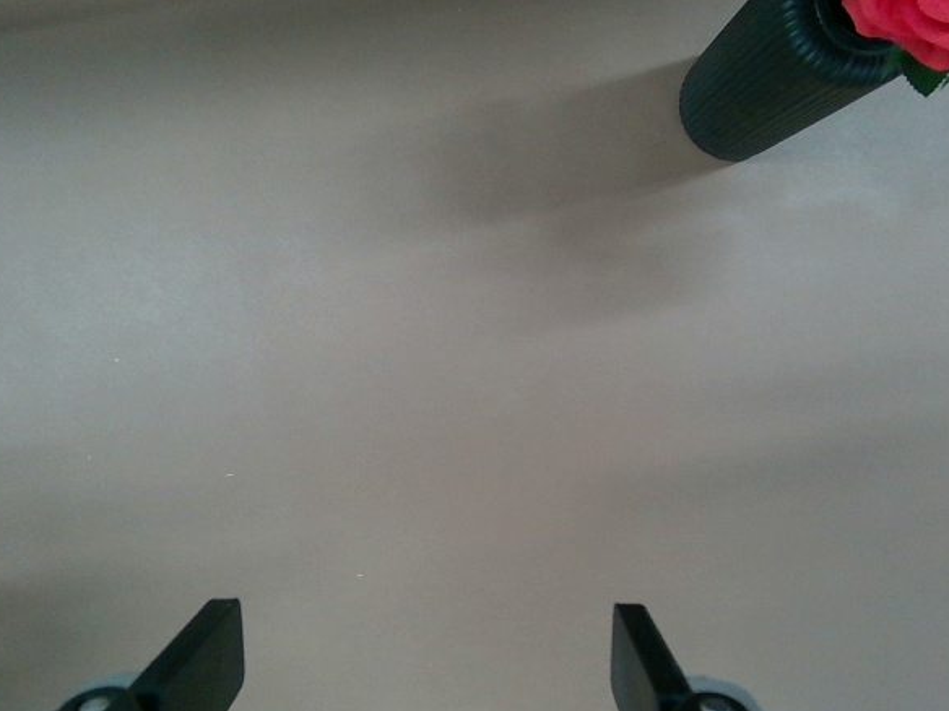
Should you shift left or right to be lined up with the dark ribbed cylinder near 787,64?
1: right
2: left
1

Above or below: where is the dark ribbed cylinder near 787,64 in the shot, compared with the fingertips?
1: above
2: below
1

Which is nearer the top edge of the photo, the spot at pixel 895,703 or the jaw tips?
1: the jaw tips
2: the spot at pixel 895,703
1

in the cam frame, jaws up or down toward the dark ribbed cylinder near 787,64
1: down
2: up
2

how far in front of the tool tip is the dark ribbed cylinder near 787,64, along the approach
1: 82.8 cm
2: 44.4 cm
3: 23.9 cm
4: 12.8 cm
3

